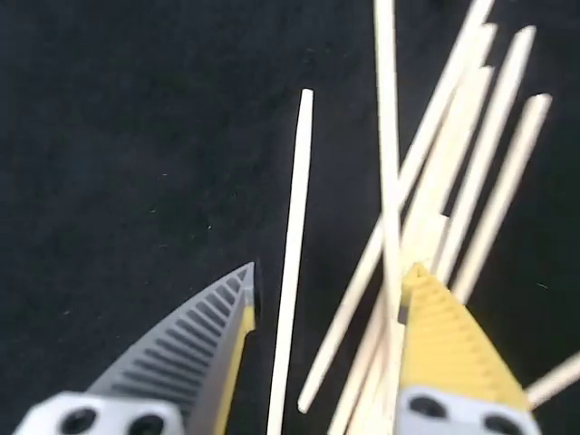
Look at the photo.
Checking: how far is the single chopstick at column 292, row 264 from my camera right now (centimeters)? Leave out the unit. 17
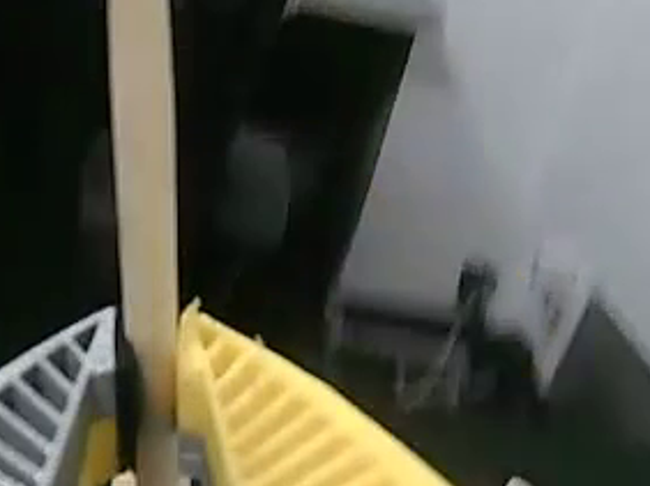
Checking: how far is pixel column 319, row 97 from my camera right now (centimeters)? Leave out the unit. 157
